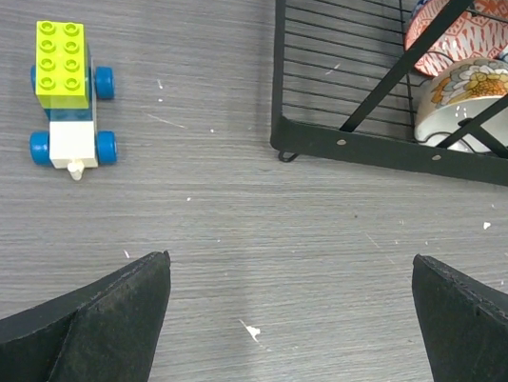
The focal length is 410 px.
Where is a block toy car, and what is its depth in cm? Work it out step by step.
Pixel: (76, 147)
Edge pixels: (73, 23), (73, 179)
Span in pixels = 179 − 23 = 156 px
True span ≈ 11.9 cm
Distance from the camera = focal length × true span / span in pixels = 410 × 11.9 / 156 = 31.3 cm
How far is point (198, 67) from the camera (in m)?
0.408
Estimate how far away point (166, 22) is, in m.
0.414
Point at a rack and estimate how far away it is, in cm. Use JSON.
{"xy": [345, 83], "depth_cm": 45.0}
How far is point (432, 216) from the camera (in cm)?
43.2
